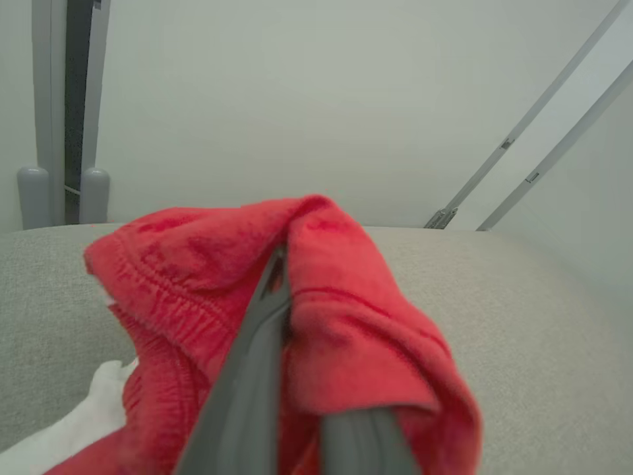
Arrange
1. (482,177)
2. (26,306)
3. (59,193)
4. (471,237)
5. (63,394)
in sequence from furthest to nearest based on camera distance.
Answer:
(482,177), (471,237), (59,193), (26,306), (63,394)

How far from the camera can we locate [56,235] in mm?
264

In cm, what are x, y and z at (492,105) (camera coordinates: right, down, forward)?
(45.6, -34.3, 84.5)

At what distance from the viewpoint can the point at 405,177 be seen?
91.1 centimetres

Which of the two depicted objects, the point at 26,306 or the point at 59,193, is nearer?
the point at 26,306

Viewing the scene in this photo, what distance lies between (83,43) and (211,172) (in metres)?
0.270

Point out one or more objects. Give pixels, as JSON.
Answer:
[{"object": "red clothing", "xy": [344, 316]}]

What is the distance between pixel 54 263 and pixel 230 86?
1.209 feet

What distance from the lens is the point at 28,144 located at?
40.8cm

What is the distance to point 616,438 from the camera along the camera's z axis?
1.152ft

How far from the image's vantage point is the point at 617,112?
816 mm

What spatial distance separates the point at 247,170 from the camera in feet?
2.068

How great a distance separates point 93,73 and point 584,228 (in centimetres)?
113.0

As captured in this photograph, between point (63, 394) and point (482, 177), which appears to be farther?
point (482, 177)

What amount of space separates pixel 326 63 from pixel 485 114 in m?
0.540

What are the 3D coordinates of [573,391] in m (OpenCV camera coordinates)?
(0.297, 0.178, 0.372)

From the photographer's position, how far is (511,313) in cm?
44.4

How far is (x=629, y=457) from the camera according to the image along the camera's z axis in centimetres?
33.8
